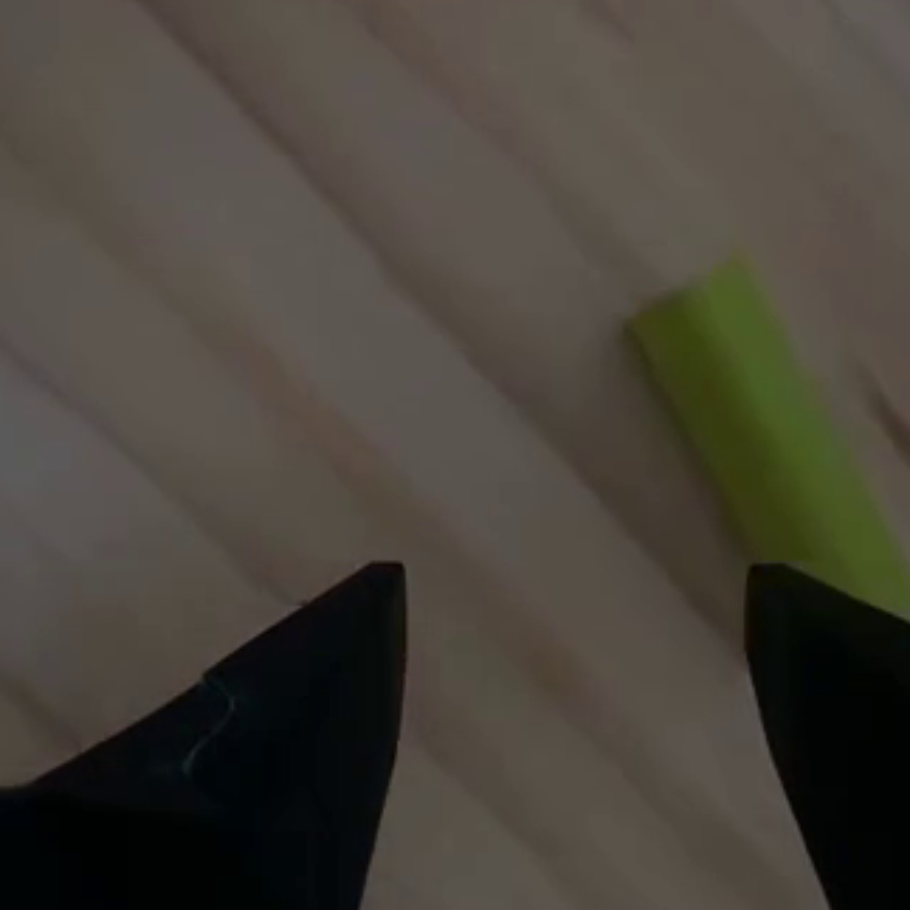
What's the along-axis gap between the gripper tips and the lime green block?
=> About 4.6cm
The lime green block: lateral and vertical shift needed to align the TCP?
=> Right by 3.0cm / up by 1.1cm
